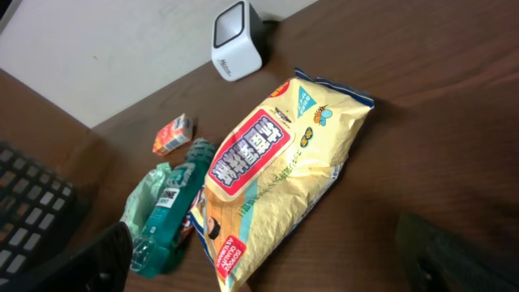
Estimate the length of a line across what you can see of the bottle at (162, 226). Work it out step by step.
Physical size ≈ 16.8 cm
Endpoints: (138, 273), (208, 143)
Size in the image = √((208 - 138)² + (273 - 143)²) = 148 px
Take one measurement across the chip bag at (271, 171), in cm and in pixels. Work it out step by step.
Physical size ≈ 10.0 cm
Endpoints: (230, 134), (311, 208)
Size in the image = √((311 - 230)² + (208 - 134)²) = 110 px
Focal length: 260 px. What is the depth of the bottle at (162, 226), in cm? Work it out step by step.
Distance = focal length × physical size / size in the image = 260 × 16.8 / 148 = 29.5 cm
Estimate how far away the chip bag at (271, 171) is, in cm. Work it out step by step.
Distance = focal length × physical size / size in the image = 260 × 10.0 / 110 = 23.6 cm
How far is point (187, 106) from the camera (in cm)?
56.0
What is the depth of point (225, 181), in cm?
23.1
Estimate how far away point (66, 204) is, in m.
0.502
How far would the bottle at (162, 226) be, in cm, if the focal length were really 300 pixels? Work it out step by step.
Distance = focal length × physical size / size in the image = 300 × 16.8 / 148 = 34.1 cm
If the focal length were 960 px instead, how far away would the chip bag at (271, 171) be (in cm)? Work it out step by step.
Distance = focal length × physical size / size in the image = 960 × 10.0 / 110 = 87.3 cm
